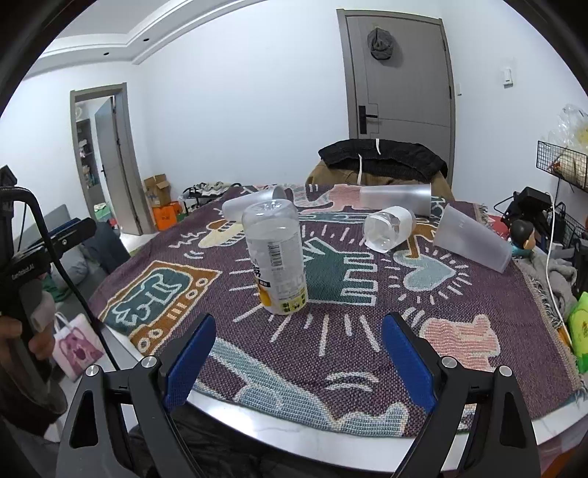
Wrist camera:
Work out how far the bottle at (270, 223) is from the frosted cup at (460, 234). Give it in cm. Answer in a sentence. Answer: The direct distance between the bottle at (270, 223) and the frosted cup at (460, 234) works out to 32.2 centimeters.
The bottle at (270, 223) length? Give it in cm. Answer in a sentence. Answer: Taking its longest dimension, the bottle at (270, 223) measures about 13.3 centimeters.
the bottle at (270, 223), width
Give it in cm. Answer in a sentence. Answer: The physical width of the bottle at (270, 223) comes out to 5.6 centimeters.
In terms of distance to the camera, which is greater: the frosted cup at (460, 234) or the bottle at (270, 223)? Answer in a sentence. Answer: In this photo, of the frosted cup at (460, 234) and the bottle at (270, 223), the more distant one is the frosted cup.
